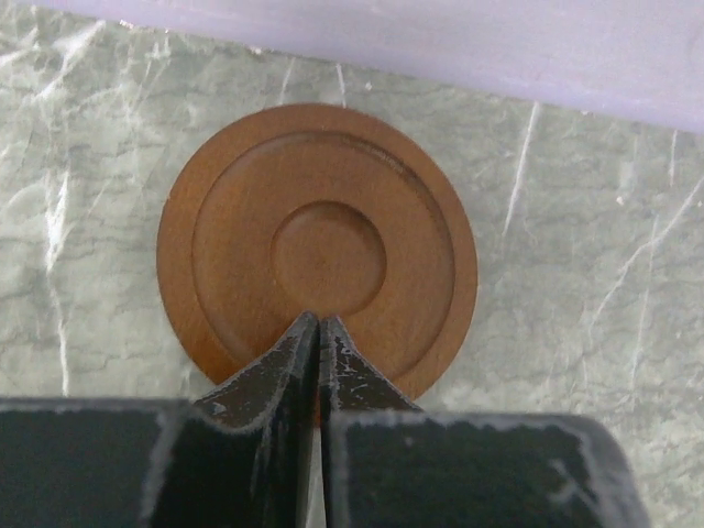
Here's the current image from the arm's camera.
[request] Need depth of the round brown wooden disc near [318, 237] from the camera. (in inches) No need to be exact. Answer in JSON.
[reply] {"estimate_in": 6}
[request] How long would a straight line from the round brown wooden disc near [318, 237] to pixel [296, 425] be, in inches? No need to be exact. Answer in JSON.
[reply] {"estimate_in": 3}
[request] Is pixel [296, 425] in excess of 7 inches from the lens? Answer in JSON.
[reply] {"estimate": false}
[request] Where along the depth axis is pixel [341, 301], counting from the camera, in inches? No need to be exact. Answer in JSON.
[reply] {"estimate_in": 6}
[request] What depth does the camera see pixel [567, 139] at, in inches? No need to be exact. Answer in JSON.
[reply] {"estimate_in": 8}
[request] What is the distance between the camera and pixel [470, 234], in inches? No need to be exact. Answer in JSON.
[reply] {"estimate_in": 7}
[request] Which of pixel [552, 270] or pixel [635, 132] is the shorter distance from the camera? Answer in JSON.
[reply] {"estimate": "pixel [552, 270]"}
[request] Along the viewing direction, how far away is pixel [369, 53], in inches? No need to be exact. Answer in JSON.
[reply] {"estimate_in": 7}
